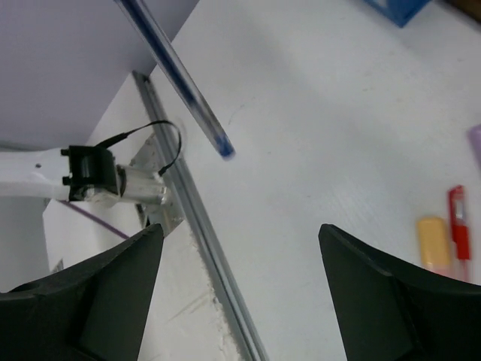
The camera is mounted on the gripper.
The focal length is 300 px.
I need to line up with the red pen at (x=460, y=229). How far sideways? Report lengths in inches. 7.6 inches right
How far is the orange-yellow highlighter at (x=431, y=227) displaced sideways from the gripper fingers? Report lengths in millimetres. 172 millimetres right
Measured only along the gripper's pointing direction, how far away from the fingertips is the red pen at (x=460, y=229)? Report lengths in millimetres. 58 millimetres
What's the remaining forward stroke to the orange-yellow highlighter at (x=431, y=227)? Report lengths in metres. 0.063 metres
